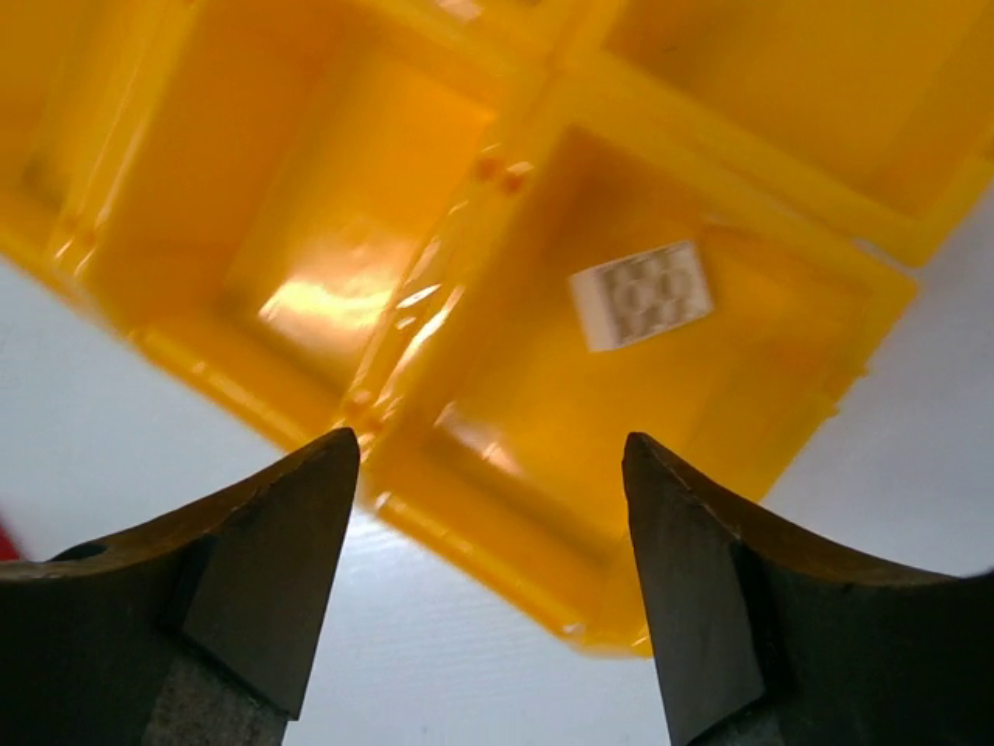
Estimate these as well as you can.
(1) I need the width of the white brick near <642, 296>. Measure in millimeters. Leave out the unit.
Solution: 31
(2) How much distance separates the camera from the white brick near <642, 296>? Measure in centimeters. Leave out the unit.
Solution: 23.1
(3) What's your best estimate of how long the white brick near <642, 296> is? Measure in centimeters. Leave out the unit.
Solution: 5.2
